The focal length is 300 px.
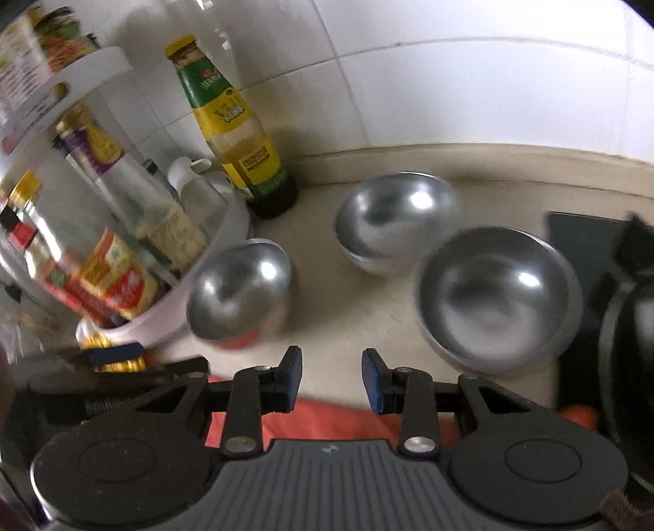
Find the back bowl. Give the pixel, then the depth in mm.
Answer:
(395, 221), 280 mm

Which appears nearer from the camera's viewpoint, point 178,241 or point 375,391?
point 375,391

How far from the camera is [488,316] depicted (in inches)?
7.71

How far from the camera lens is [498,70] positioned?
0.673 feet

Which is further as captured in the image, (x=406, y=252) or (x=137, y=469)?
(x=406, y=252)

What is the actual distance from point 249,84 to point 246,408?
1.228ft

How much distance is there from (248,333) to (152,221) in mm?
152

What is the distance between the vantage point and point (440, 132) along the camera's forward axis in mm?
293

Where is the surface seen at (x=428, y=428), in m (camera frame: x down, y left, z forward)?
(0.034, -0.023, 0.062)

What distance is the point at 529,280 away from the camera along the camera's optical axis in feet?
0.601

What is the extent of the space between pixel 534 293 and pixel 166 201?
1.079ft

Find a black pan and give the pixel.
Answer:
(625, 347)

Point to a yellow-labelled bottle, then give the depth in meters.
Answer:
(237,131), 0.295 meters

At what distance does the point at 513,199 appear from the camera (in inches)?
10.84

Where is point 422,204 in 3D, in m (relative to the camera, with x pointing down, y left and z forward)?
(-0.073, -0.087, 0.269)

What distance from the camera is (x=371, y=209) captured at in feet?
0.922

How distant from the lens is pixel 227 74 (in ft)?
0.985

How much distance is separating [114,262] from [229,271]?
0.120 meters

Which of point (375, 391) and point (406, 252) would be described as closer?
point (375, 391)

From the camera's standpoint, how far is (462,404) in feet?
0.247
